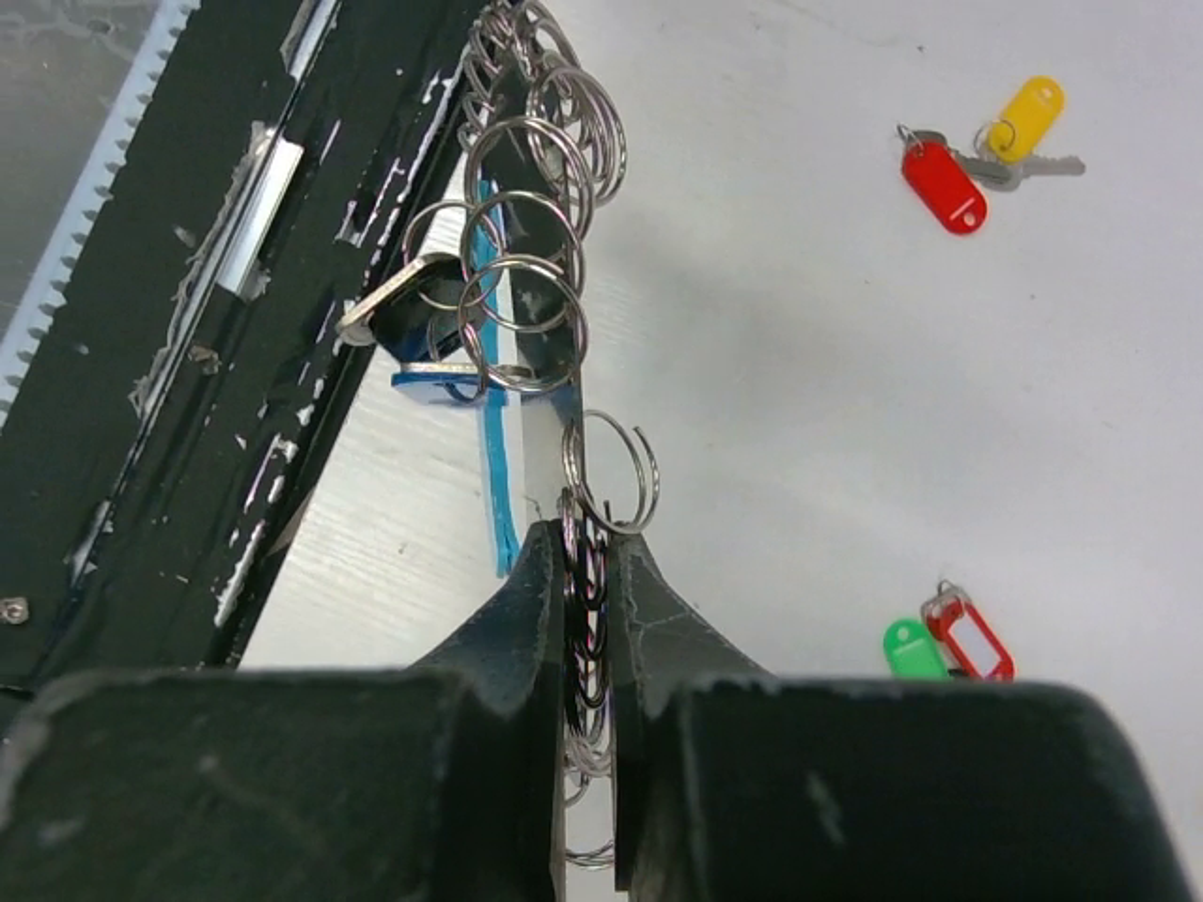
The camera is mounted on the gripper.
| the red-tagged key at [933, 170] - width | 0.02 m |
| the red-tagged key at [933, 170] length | 0.05 m |
